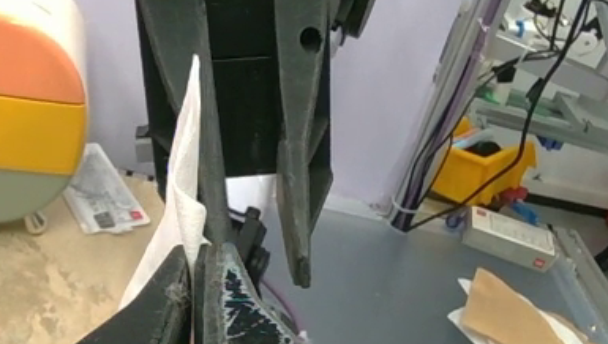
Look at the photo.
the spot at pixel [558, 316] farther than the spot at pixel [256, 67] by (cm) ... 60.8
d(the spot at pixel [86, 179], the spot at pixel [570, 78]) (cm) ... 61.5
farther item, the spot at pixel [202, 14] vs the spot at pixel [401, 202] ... spot at pixel [401, 202]
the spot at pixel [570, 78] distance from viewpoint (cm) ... 86.6
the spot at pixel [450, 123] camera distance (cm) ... 86.7
